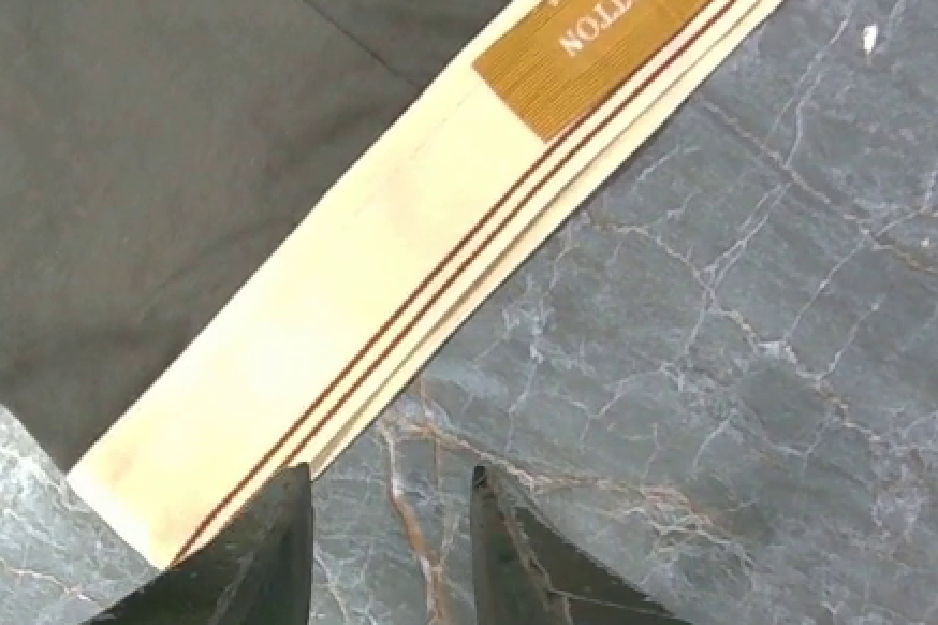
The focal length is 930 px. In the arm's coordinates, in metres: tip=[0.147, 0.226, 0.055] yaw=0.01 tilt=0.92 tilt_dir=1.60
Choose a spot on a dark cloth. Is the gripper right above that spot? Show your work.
Dark cloth: pixel (54, 67)
Where the gripper would land: (400, 468)
Gap right in the picture ≈ -0.074 m
Gap up in the picture ≈ 0.087 m
Picture right, in the arm's axes = (cos(yaw), sin(yaw)) = (cos(0.01), sin(0.01)) = (1.000, 0.010)
Picture up, in the arm's axes = (-sin(yaw), cos(yaw)) = (-0.010, 1.000)
Move = gap right · picture right + gap up · picture up = -0.074 · (1.000, 0.010) + 0.087 · (-0.010, 1.000) = (-0.075, 0.086) m
New position = tip + move = (0.147, 0.226) + (-0.075, 0.086) = (0.072, 0.312) m
Distance to move = √((-0.075)² + 0.086²) = 0.114 m
Lined up (within 0.02 m)? 0.114 ≥ 0.02, so no
